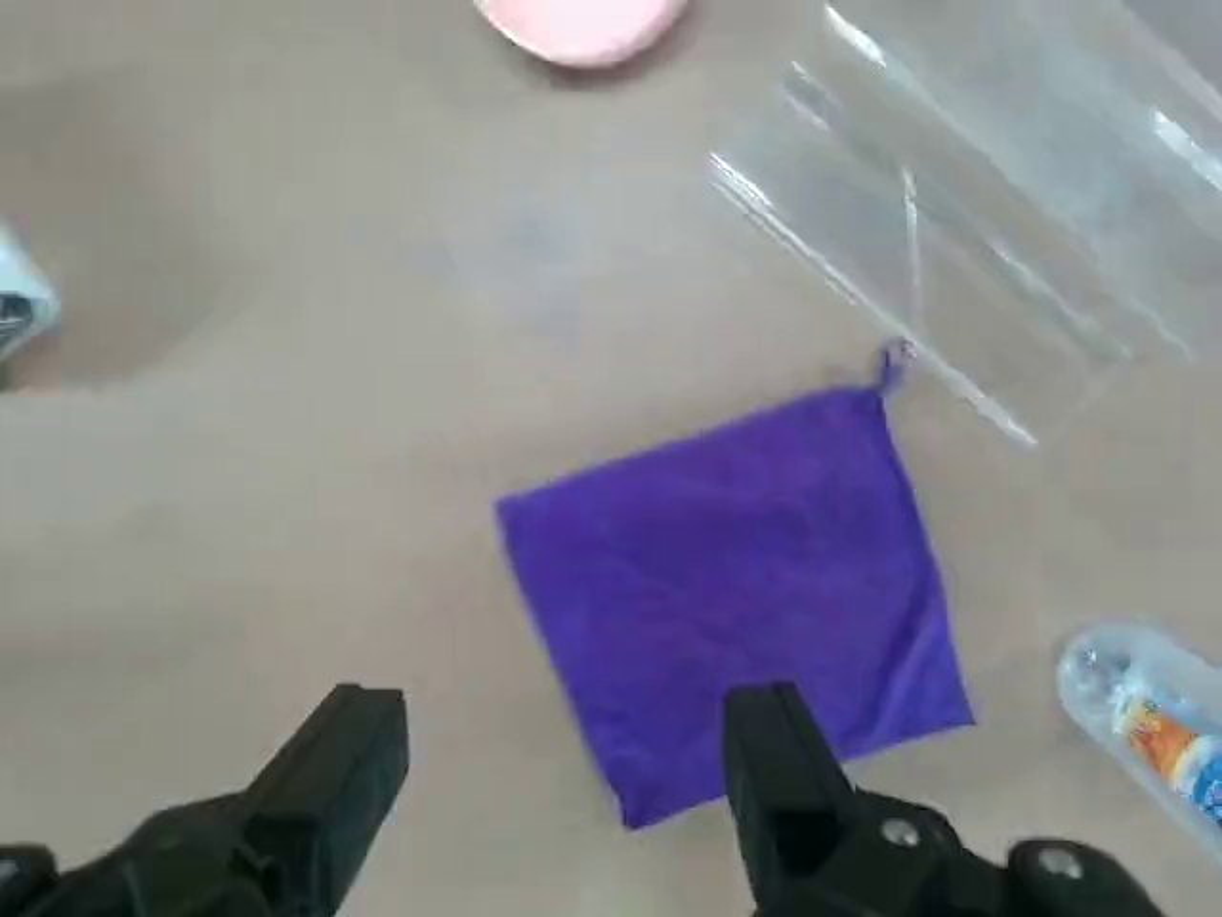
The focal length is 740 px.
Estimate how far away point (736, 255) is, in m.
0.496
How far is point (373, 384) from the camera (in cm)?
52.6
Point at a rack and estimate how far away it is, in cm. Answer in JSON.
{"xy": [974, 213], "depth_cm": 48.2}
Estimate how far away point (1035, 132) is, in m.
0.470
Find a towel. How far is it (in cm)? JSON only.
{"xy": [736, 583], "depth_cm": 54.3}
